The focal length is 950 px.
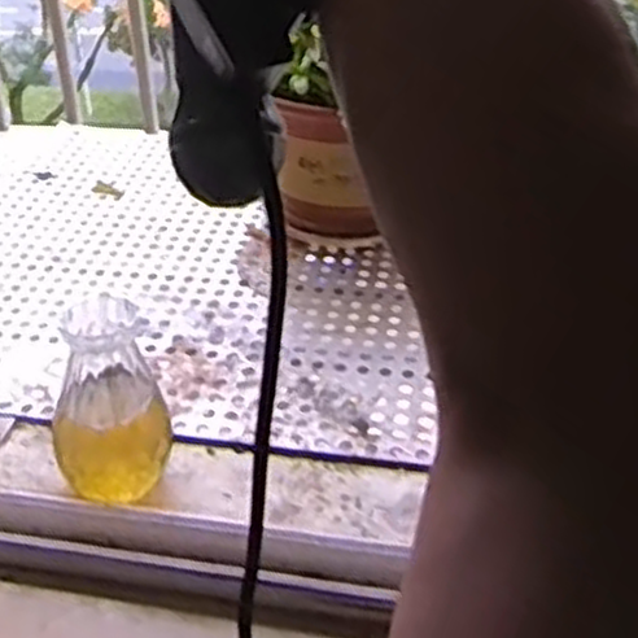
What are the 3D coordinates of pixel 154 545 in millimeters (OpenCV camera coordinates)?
(-112, 148, 666)

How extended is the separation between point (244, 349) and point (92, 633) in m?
0.35

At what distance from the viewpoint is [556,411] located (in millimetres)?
211

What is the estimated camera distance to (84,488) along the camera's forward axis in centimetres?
74.7

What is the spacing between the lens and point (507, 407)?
21.8 centimetres

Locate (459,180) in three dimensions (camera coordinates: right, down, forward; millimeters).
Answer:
(34, -34, 229)

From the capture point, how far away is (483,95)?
0.22 meters

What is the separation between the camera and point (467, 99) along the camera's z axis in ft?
0.74

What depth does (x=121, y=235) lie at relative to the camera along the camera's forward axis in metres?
1.10

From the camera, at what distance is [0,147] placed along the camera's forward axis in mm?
1293

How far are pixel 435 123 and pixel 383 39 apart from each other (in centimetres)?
2.6

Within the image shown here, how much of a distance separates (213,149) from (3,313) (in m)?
0.77

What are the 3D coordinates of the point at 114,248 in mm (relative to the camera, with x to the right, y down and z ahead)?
(-235, -83, 1078)

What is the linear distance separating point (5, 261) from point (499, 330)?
0.93m

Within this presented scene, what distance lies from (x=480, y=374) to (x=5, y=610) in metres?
0.50

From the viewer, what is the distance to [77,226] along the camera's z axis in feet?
3.70

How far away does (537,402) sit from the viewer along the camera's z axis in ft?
0.70
